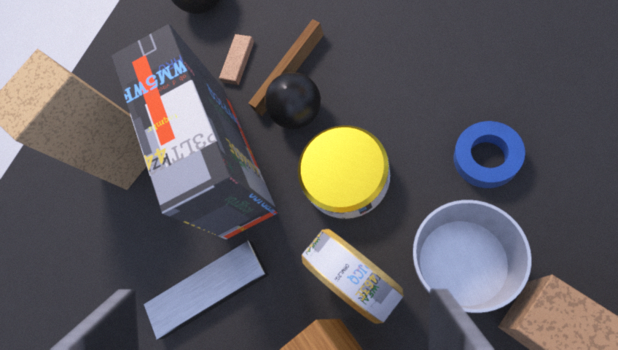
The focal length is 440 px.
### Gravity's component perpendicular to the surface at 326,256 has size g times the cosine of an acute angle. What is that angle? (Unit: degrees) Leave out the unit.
25

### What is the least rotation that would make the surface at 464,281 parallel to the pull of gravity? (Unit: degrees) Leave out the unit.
90

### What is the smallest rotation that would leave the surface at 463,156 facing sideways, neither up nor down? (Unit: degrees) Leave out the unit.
90

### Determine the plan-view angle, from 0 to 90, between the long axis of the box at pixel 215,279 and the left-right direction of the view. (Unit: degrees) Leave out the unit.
29

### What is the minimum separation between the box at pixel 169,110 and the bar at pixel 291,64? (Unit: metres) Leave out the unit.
0.021

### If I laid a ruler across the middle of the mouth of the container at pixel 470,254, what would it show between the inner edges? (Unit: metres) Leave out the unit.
0.079

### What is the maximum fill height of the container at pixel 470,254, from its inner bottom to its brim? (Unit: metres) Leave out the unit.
0.055

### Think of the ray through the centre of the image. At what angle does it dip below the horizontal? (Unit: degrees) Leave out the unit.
68

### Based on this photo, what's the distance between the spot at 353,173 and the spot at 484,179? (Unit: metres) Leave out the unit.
0.115

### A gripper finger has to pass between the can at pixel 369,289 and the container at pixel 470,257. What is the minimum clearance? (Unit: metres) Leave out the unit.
0.015

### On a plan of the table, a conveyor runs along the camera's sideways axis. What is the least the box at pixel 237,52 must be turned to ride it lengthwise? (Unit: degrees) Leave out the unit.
73

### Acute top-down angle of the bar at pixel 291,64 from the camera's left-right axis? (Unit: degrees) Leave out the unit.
53

